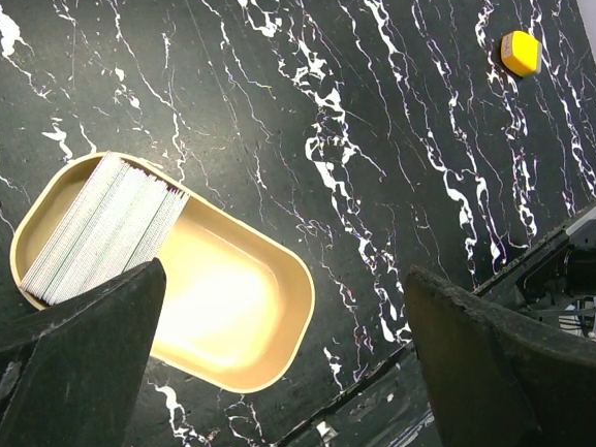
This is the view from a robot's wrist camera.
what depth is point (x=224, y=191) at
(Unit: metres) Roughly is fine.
0.31 m
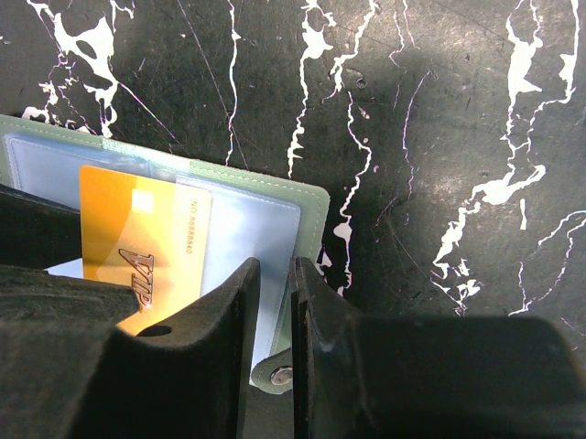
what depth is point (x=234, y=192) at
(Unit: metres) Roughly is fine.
0.15 m
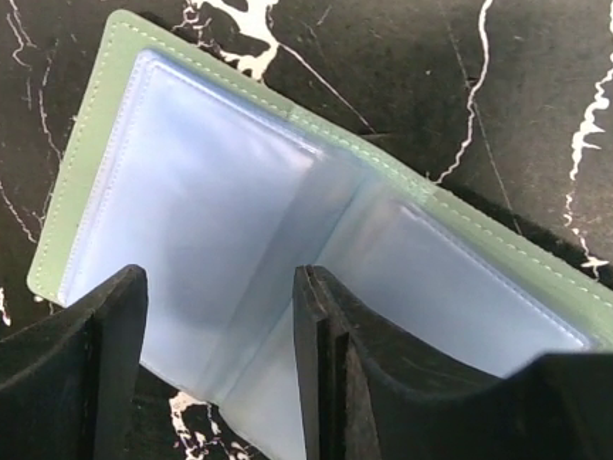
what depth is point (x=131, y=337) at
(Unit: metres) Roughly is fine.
0.13 m
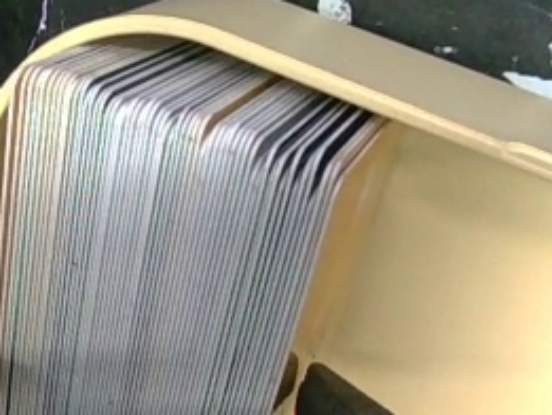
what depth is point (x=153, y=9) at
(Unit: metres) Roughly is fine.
0.13 m
